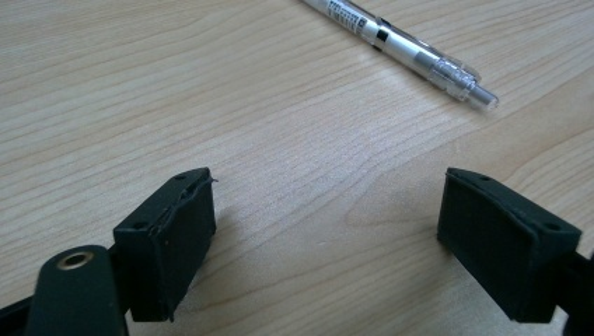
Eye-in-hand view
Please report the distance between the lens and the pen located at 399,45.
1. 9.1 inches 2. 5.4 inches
2
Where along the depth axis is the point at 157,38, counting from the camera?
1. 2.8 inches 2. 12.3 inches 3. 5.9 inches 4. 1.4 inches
3
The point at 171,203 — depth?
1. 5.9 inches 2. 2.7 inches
2
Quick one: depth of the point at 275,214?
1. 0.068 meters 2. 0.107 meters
2
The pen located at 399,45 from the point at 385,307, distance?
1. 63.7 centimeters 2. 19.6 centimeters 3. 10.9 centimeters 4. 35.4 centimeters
3
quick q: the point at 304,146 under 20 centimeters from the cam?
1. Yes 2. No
1
